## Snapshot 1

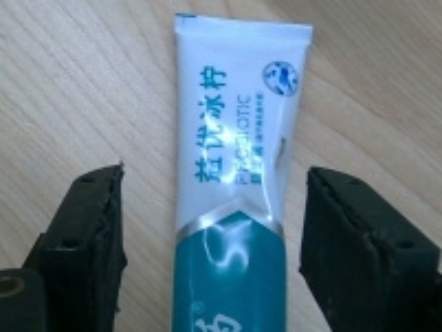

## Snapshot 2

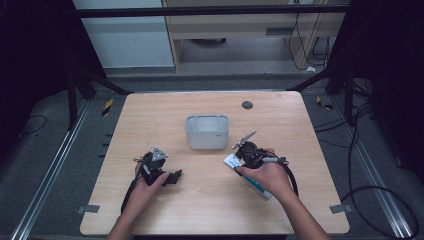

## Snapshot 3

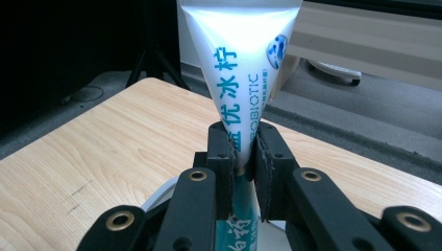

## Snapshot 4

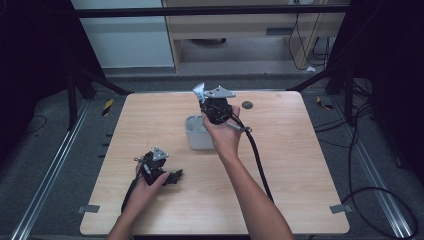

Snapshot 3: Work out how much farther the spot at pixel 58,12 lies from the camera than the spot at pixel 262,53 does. 1.044 meters
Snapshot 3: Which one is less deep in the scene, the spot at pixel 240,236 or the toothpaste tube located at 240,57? The toothpaste tube located at 240,57
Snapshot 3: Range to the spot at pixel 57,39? 1.178 meters
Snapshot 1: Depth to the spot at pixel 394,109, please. 0.174 meters
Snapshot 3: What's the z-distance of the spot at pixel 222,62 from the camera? 0.078 meters
